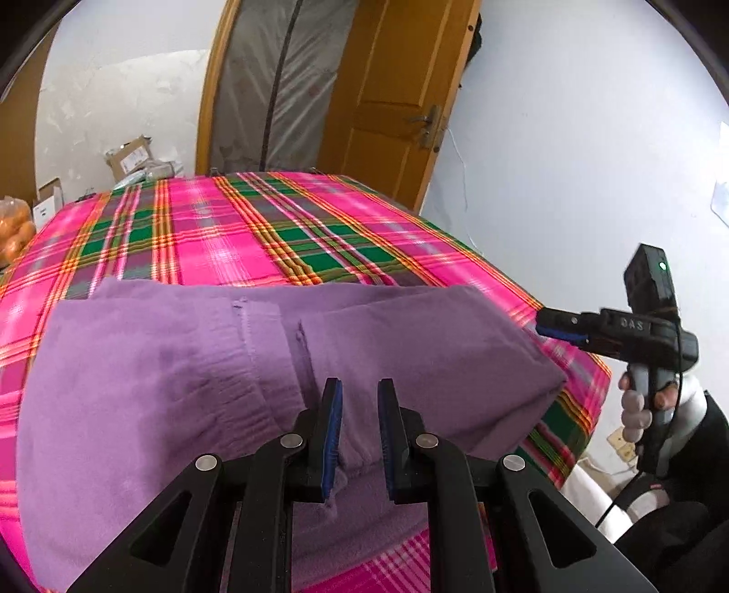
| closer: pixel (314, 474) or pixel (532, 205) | Pixel (314, 474). |
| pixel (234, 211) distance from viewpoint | 369 millimetres. |
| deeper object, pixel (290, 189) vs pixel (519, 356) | Pixel (290, 189). |
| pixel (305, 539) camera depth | 92 millimetres. |
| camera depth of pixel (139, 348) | 129 millimetres. |
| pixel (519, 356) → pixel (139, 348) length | 284 millimetres. |
